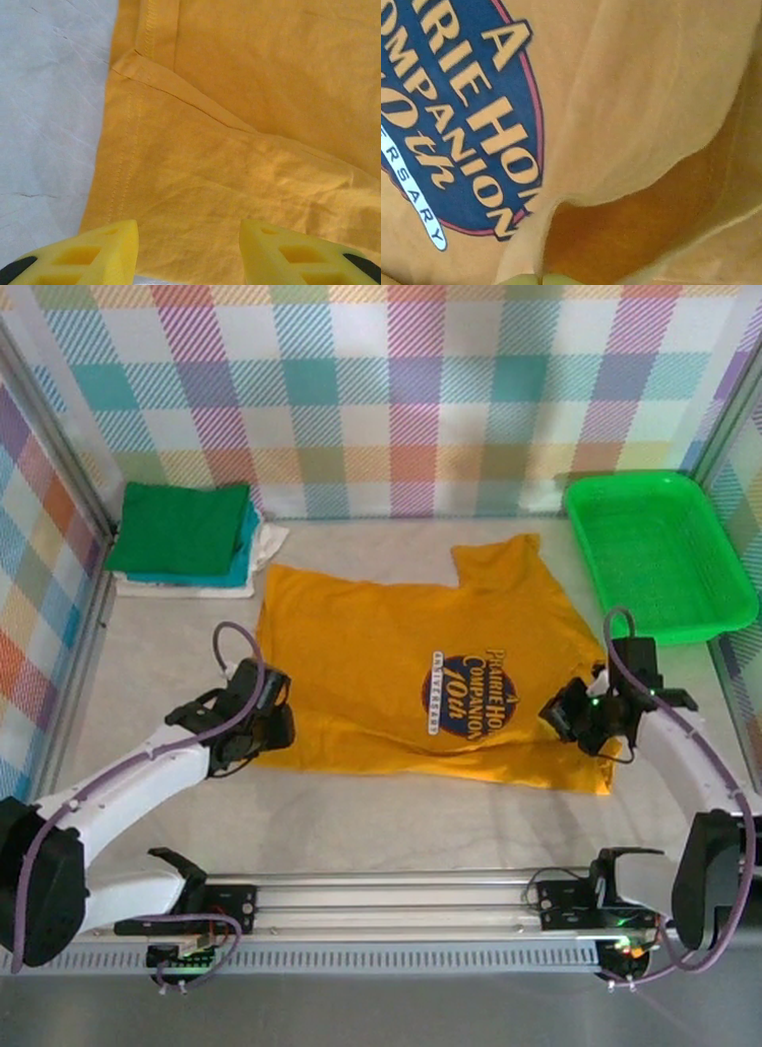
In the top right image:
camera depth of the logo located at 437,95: 193 millimetres.
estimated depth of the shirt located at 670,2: 120 millimetres.
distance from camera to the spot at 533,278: 86 millimetres.
